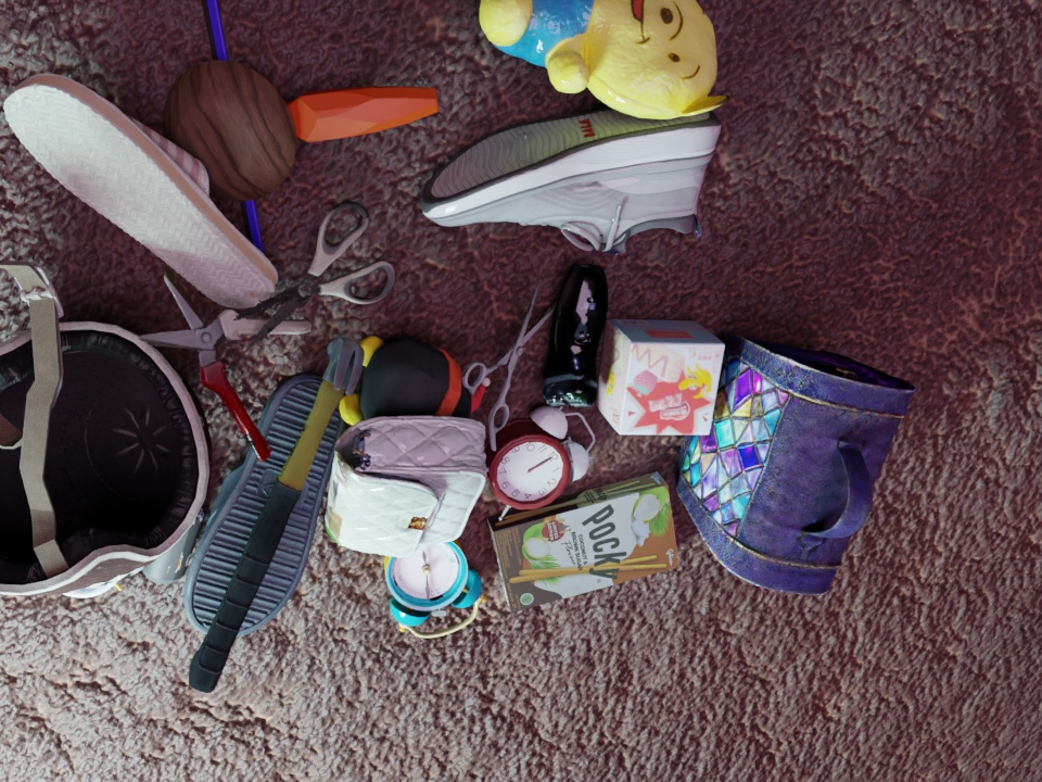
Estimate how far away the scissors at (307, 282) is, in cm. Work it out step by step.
Edge pixels: (249, 340), (394, 271)
Real size across the line of sight ≈ 14.3 cm
Size in the image = sqrt((394 - 249)^2 + (340 - 271)^2) = 161 px
Focal length ≈ 1000 px
Depth = focal length * real size / size in the image = 1000 * 14.3 / 161 = 88.8 cm
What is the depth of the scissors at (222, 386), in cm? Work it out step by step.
Edge pixels: (163, 278), (310, 328)
Real size across the line of sight ≈ 13.5 cm
Size in the image = sqrt((310 - 163)^2 + (328 - 278)^2) = 155 px
Depth = focal length * real size / size in the image = 1000 * 13.5 / 155 = 87.1 cm
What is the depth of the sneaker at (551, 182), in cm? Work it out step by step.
Edge pixels: (427, 180), (699, 191)
Real size across the line of sight ≈ 24.2 cm
Size in the image = sqrt((699 - 427)^2 + (191 - 180)^2) = 272 px
Depth = focal length * real size / size in the image = 1000 * 24.2 / 272 = 89.0 cm
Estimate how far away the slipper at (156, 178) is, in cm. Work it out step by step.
Edge pixels: (13, 91), (275, 291)
Real size across the line of sight ≈ 27.5 cm
Size in the image = sqrt((275 - 13)^2 + (291 - 91)^2) = 330 px
Depth = focal length * real size / size in the image = 1000 * 27.5 / 330 = 83.3 cm
